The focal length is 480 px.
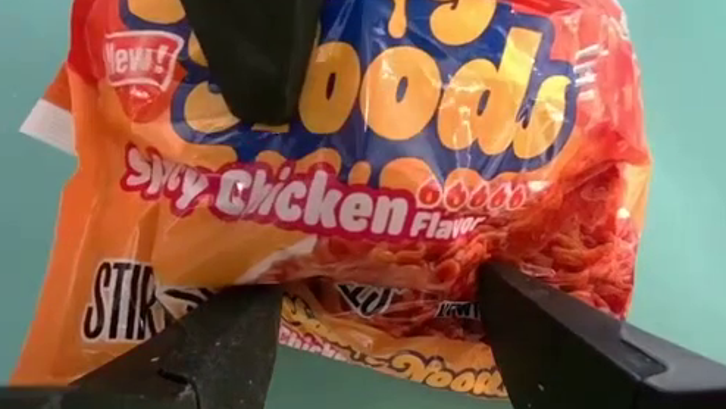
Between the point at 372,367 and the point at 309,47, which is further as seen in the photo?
the point at 372,367

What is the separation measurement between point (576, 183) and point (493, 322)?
3.3 centimetres

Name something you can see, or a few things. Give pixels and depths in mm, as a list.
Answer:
- red packet (548, 268): 101 mm

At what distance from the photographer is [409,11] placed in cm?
7.8

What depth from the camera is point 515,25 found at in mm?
83

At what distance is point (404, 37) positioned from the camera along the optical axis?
78mm

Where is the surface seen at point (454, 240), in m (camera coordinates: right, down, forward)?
(0.016, 0.006, 0.083)

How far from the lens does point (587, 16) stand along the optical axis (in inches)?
3.55

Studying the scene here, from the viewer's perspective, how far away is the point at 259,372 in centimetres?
8.4

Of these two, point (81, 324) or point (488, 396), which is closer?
point (81, 324)

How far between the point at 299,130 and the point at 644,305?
0.100 m

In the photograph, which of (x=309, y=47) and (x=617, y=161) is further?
(x=617, y=161)

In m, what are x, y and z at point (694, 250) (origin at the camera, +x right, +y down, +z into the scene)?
(0.088, 0.012, 0.128)

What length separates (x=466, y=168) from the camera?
3.15 inches

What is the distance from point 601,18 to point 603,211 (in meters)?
0.037

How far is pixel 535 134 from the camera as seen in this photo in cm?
8.4

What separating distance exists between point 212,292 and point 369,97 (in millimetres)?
45

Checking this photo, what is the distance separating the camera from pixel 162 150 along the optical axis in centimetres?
7.9
